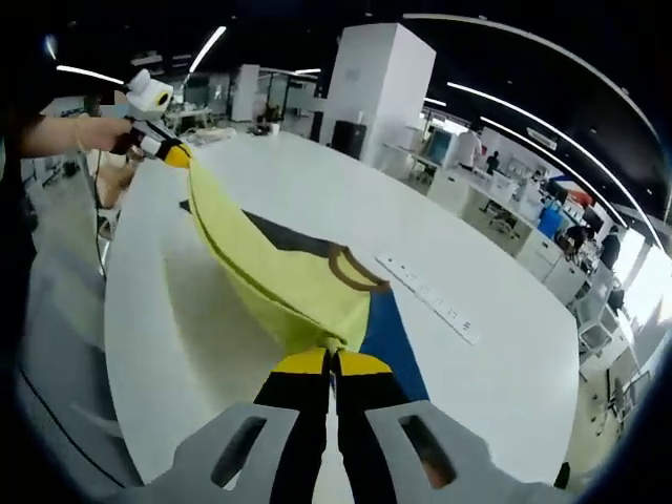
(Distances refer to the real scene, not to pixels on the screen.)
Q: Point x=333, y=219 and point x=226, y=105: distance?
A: I'd say 663.3 centimeters.
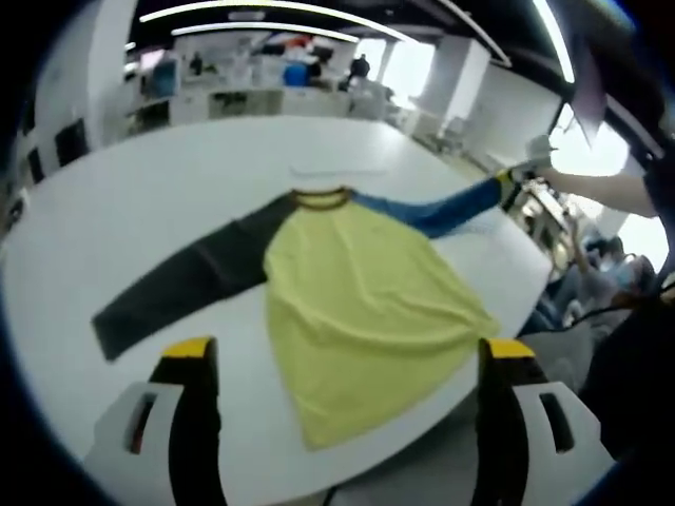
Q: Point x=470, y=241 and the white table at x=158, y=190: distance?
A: I'd say 78.1 centimeters.
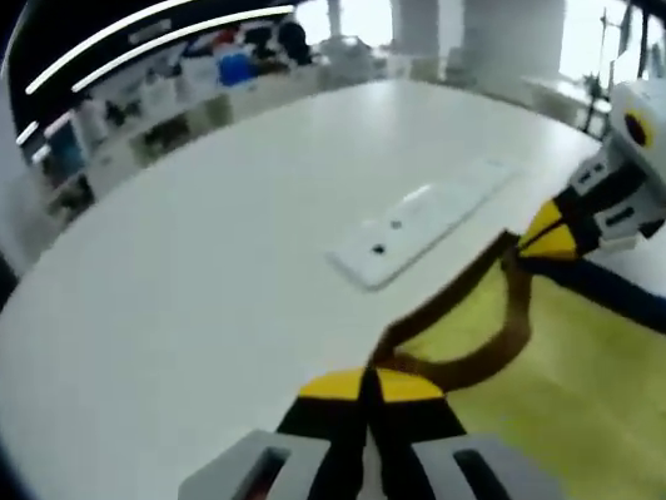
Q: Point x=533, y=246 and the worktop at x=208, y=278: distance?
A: I'd say 26.6 centimeters.
